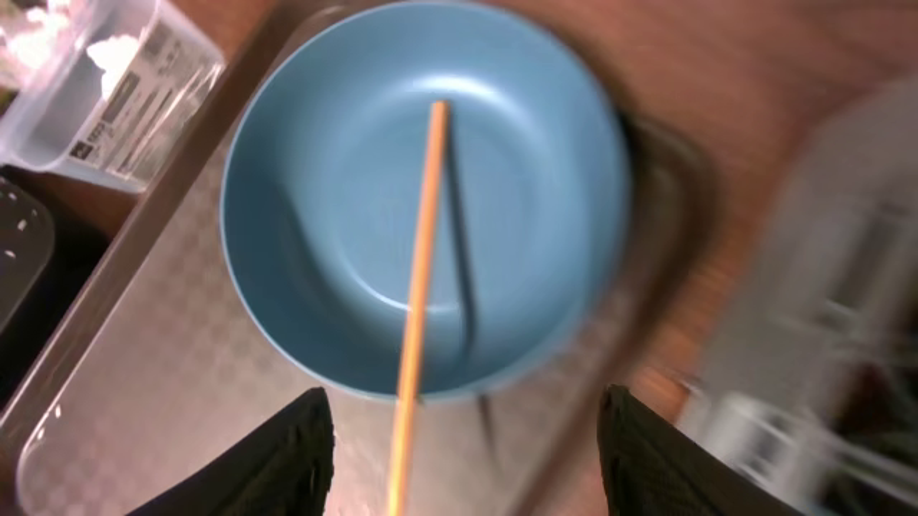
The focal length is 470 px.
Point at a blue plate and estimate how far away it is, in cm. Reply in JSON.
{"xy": [326, 155], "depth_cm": 27.8}
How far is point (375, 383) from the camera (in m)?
0.222
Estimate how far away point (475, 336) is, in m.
0.249
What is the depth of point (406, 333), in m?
0.257
